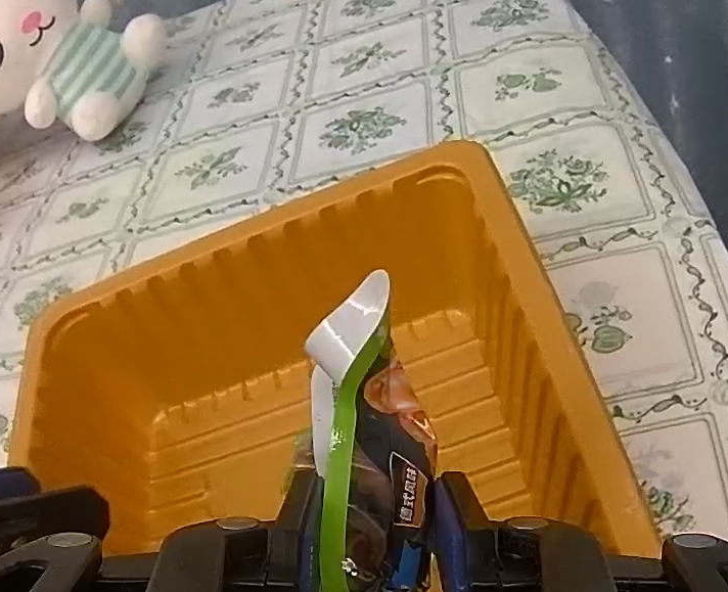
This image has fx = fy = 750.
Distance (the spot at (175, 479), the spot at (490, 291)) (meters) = 0.159
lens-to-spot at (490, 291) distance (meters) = 0.285
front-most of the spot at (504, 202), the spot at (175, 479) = spot at (504, 202)
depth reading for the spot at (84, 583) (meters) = 0.082
